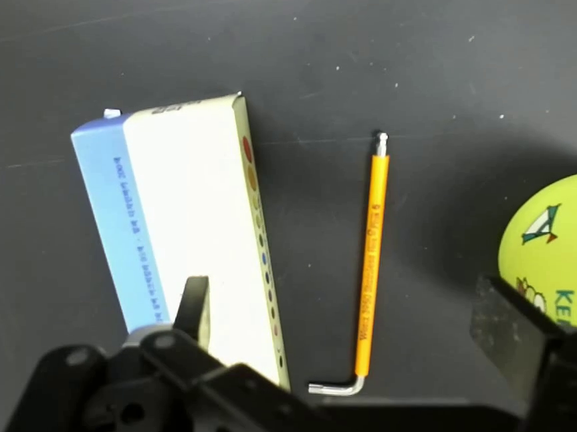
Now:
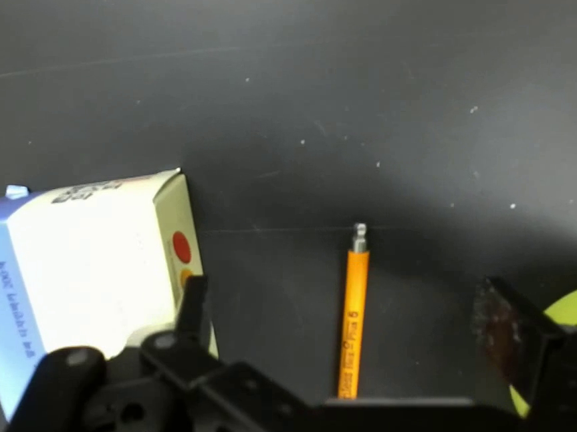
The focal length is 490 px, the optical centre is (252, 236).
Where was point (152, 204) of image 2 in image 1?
[230, 110]
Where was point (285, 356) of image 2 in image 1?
[321, 246]
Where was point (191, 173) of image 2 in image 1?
[249, 96]
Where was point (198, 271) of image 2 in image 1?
[255, 174]
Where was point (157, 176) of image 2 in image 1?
[225, 97]
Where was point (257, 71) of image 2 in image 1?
[303, 12]
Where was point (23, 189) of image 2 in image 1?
[117, 112]
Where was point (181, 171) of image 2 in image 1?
[242, 94]
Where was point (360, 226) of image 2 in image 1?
[382, 135]
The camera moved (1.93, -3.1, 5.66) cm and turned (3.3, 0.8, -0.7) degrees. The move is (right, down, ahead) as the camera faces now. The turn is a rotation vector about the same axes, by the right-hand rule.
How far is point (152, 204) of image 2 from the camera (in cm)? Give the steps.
Same point in image 1: (230, 110)
Lens distortion: small
Without the rotation = (230, 110) rotated by (-3.3, -0.8, 0.7) degrees = (225, 139)
Shift in x = 225 - 152 = 73 px
Pixels from centre = 225 - 252 = -27 px
Depth = (focal length * move right - pixels from centre * move ahead) / shift = (490 * 1.93 - (-27) * 5.66) / 73 = (945.7 - (-152.82)) / 73 = 1098.52 / 73 = 15.0 cm
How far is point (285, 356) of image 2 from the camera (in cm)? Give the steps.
Same point in image 1: (321, 246)
Lens distortion: small
Without the rotation = (321, 246) rotated by (-3.3, -0.8, 0.7) degrees = (314, 275)
Shift in y = 275 - 356 = -81 px
Pixels from centre = 275 - 236 = 39 px
Depth = (focal length * move down - pixels from centre * move ahead) / shift = (490 * (-3.1) - 39 * 5.66) / (-81) = (-1519 - 220.74) / (-81) = -1739.74 / (-81) = 21.5 cm
